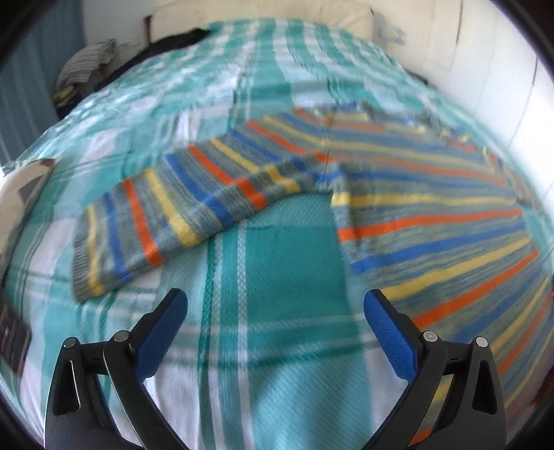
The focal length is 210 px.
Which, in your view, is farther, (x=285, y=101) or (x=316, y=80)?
(x=316, y=80)

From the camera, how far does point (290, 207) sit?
0.163 metres

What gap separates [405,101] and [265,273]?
469 mm

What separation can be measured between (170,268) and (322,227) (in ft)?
0.361

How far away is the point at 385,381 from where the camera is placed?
0.290 feet

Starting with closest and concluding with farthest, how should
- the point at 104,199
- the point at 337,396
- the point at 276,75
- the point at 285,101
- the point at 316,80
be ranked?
the point at 337,396 → the point at 104,199 → the point at 285,101 → the point at 316,80 → the point at 276,75

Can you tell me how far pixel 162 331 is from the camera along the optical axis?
0.073 metres

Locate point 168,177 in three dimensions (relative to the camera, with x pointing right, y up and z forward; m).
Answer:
(-0.098, 0.049, 0.178)

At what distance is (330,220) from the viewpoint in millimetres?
158

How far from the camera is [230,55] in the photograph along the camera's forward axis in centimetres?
72.4

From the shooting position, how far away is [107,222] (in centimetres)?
15.0

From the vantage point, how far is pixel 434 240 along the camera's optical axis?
0.478 ft

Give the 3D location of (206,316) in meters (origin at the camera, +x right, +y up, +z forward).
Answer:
(-0.039, -0.050, 0.113)

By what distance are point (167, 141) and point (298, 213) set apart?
18.1cm

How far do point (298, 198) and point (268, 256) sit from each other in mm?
56

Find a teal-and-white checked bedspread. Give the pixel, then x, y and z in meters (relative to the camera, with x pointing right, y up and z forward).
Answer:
[284,249], at (0.007, -0.013, 0.142)

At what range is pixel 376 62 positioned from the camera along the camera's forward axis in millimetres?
790

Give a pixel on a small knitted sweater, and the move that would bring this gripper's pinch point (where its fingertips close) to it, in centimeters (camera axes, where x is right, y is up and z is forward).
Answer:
(426, 221), offset (13.6, 4.2, 2.6)

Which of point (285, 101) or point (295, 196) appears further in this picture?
point (285, 101)
